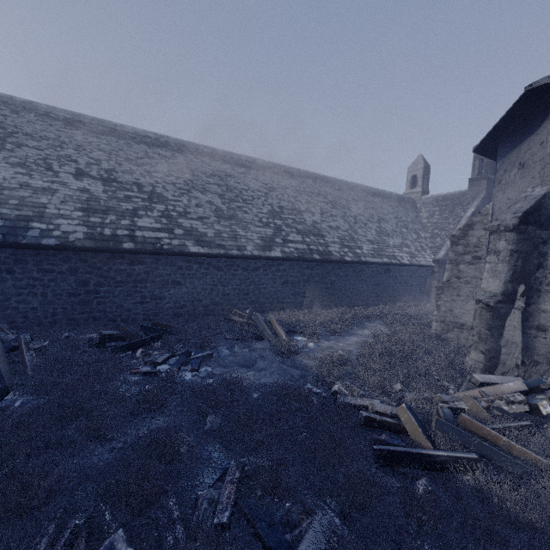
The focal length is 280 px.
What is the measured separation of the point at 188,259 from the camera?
33.6ft

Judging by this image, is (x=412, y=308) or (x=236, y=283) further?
(x=412, y=308)

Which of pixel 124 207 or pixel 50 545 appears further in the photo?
pixel 124 207

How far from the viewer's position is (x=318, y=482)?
333 cm

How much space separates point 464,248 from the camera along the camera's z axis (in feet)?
32.5

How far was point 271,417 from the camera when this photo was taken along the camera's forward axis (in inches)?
176

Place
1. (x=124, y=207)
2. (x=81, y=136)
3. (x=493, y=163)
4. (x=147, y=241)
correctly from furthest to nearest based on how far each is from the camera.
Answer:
(x=493, y=163) → (x=81, y=136) → (x=124, y=207) → (x=147, y=241)

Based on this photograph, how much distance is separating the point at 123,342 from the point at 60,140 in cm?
976

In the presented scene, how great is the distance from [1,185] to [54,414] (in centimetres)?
846

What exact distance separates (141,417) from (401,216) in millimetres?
22095

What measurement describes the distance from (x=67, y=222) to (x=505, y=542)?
1162 cm

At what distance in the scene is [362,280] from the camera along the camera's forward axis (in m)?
15.0

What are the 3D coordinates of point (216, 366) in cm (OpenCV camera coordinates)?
(-152, 236, 708)

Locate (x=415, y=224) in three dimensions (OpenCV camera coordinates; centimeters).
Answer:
(1105, -395, 2162)

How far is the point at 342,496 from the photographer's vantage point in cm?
303

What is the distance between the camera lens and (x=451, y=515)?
3094 mm

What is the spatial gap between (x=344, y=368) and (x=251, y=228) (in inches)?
311

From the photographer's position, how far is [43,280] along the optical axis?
321 inches

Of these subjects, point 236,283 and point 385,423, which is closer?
point 385,423

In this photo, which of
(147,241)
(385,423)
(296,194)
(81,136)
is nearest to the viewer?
(385,423)

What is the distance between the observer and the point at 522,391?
5492 mm

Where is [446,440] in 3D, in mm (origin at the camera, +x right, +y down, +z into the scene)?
(2647, 2554, 4246)

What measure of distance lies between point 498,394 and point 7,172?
49.0 feet
